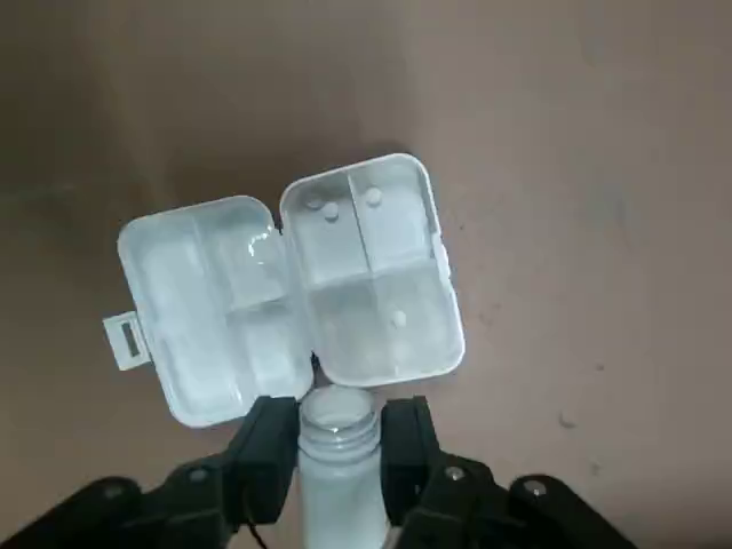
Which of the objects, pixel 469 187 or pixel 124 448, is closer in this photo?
pixel 469 187

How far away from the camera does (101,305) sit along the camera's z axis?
244mm

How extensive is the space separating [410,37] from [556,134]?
88 millimetres

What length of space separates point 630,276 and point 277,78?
0.695 ft

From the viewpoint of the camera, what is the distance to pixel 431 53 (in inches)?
8.60

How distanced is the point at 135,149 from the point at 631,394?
30.1 centimetres

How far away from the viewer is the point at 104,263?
0.787 feet

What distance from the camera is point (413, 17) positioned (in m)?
0.22

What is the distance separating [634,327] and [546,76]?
14.1cm

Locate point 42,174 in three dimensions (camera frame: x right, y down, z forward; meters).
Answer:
(-0.173, -0.056, 0.233)

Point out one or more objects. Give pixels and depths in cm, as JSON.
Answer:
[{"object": "uncapped white bottle", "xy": [336, 487], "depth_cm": 13.3}, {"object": "box", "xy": [299, 285], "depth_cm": 22.5}]

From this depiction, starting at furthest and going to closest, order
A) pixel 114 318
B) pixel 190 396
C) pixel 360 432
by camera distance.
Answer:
pixel 190 396 → pixel 114 318 → pixel 360 432

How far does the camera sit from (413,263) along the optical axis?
0.703 ft

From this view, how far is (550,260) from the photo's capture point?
23.5cm

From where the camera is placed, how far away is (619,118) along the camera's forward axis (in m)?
0.22

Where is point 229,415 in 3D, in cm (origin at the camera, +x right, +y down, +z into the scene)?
(-7.3, 7.1, 22.9)

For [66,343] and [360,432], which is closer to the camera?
[360,432]

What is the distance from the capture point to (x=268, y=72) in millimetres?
222
